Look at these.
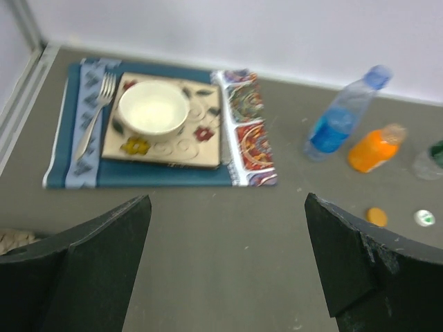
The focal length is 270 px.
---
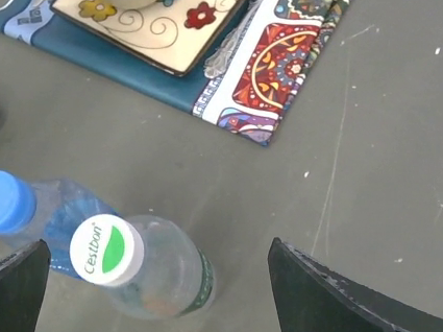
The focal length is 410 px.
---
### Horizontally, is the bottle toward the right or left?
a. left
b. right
a. left

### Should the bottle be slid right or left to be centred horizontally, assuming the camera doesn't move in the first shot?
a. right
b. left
b. left

